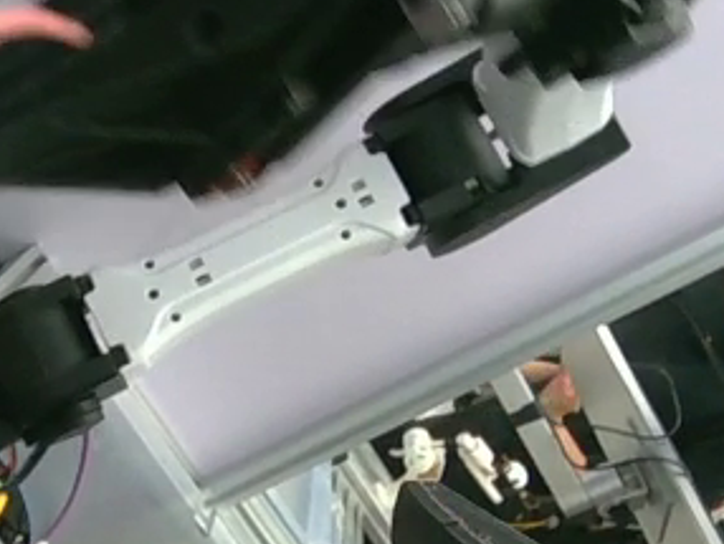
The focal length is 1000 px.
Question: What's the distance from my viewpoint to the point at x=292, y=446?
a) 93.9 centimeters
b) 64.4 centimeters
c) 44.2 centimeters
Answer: a

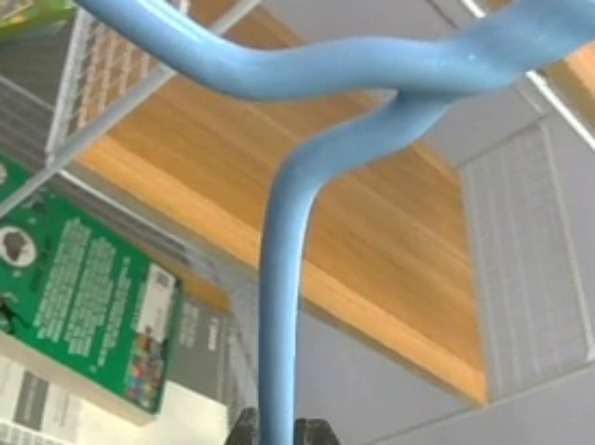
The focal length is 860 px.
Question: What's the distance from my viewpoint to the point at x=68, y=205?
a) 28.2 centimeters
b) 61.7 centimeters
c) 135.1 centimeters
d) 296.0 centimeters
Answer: b

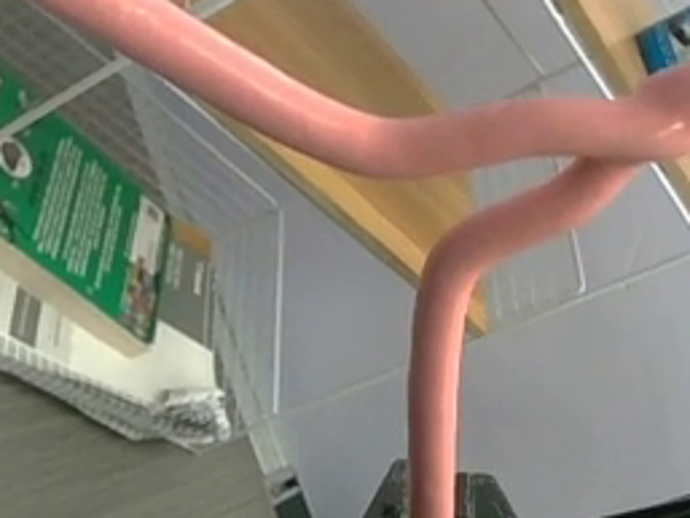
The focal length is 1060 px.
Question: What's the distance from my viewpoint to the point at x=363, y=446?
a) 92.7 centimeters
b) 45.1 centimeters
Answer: a

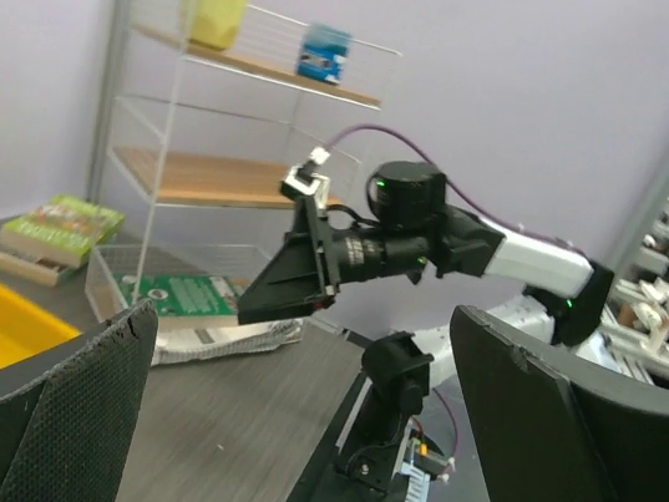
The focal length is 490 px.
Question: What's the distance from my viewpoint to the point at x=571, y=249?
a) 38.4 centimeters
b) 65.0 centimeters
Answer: b

